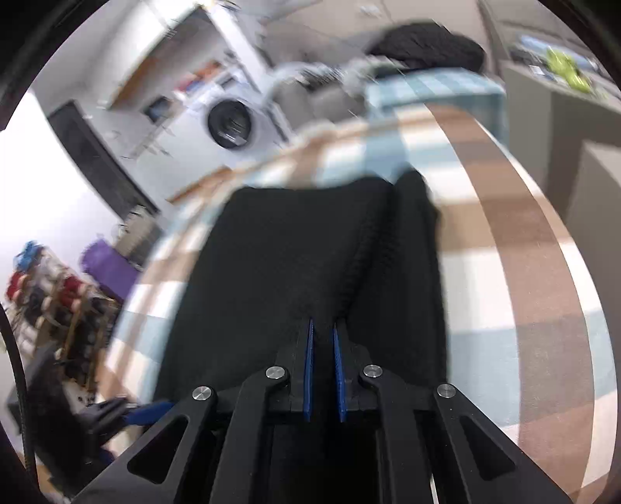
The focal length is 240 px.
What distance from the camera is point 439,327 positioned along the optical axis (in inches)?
4.94

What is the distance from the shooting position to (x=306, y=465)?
0.325 ft

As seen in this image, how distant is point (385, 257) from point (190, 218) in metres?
0.46

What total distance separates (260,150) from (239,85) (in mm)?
642

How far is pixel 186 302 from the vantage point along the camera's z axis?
9.51 inches

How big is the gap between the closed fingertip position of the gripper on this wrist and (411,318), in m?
0.05

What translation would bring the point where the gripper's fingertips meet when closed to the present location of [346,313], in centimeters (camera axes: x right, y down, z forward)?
(1.6, -0.8, 2.0)

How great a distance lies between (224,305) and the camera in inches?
8.25

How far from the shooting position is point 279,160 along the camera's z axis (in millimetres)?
424

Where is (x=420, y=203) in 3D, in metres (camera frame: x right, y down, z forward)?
(0.084, -0.054, 0.180)

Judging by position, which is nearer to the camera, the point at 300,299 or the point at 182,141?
the point at 300,299

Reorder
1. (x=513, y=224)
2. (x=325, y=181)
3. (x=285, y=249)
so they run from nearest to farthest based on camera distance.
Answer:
(x=513, y=224) → (x=285, y=249) → (x=325, y=181)

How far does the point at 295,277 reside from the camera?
0.623 feet

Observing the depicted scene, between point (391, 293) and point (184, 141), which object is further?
point (184, 141)

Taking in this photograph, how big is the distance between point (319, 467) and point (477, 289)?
5.81 inches

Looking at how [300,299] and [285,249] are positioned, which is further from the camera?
[285,249]

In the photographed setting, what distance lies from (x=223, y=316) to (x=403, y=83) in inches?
50.05

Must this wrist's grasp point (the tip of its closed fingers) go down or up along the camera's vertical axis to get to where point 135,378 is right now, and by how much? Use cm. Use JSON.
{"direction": "down", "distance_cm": 11.8}

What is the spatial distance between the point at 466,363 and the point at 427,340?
3.0 cm

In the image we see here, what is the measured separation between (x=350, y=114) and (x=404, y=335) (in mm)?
1589

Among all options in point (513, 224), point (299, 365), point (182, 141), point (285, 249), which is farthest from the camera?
point (182, 141)

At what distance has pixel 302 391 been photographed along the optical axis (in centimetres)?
7.1

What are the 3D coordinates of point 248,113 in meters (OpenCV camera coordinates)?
(-0.569, -1.225, 1.517)

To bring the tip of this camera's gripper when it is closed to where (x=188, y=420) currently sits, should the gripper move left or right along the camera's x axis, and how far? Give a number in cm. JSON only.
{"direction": "left", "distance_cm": 4.1}

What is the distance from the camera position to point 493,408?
0.285ft

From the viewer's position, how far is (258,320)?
182mm

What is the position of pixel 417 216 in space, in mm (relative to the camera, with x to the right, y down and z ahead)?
(76, -41, 173)
